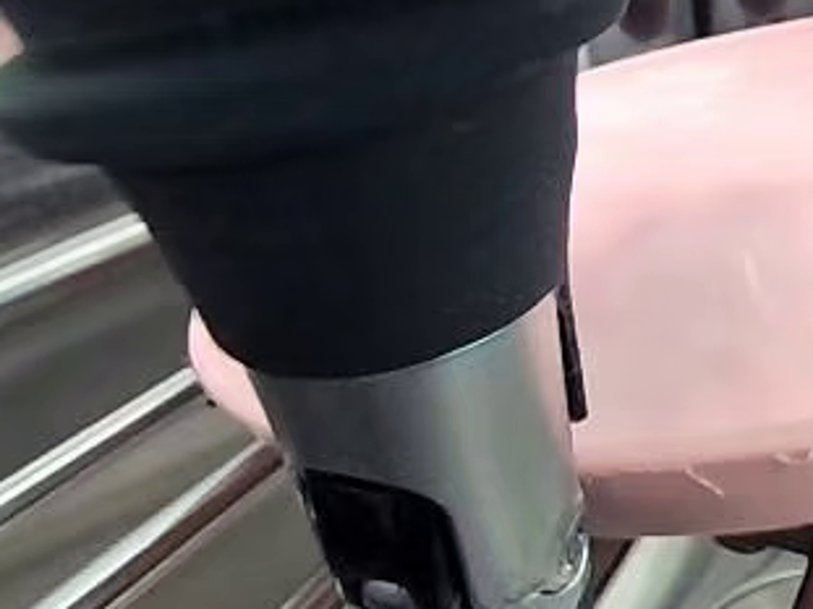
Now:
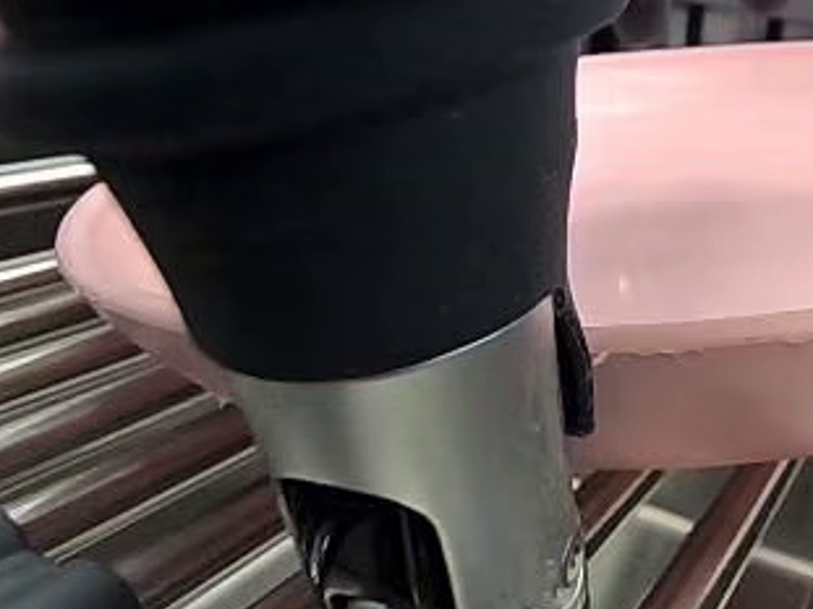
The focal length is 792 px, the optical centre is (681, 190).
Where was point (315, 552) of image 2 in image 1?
on the gripper
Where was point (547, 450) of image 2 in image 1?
on the gripper
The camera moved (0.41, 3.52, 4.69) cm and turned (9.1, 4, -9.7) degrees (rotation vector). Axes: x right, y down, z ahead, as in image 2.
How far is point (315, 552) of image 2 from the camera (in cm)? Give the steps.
Same point in image 1: it moves with the camera, so can't triangulate
Depth ≈ 6.4 cm
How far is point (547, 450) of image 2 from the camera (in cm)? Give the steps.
Same point in image 1: it moves with the camera, so can't triangulate
Depth ≈ 6.6 cm
